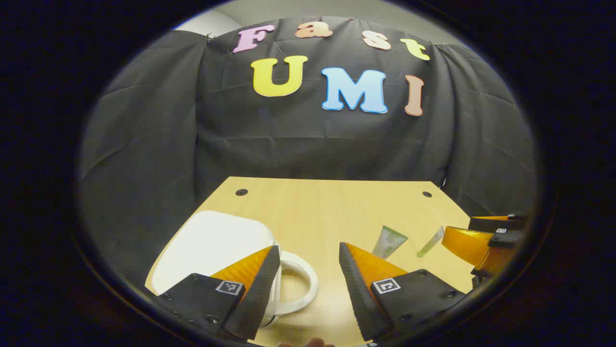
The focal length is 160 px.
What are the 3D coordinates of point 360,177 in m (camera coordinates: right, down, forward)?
(0.316, 0.018, 0.885)

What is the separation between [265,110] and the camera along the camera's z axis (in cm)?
78.7

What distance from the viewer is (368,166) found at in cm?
85.5

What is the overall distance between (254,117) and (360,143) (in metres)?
0.64

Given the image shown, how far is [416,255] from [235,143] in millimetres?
1068

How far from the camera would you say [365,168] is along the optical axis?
86.2cm

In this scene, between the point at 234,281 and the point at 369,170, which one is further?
the point at 369,170

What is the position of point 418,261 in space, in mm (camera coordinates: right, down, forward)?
(291, 260, 257)

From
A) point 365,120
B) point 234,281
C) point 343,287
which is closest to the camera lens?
point 234,281

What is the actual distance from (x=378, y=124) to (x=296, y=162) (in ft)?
1.79

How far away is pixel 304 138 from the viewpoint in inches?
32.78

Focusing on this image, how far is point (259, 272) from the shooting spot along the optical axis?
8.6 centimetres

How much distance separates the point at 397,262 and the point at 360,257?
0.30m

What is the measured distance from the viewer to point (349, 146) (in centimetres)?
82.7

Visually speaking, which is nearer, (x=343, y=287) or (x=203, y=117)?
(x=343, y=287)

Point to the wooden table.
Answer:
(327, 207)

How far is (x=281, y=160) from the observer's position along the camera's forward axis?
2.904ft

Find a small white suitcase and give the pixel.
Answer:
(211,243)

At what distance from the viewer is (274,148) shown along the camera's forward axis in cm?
86.3
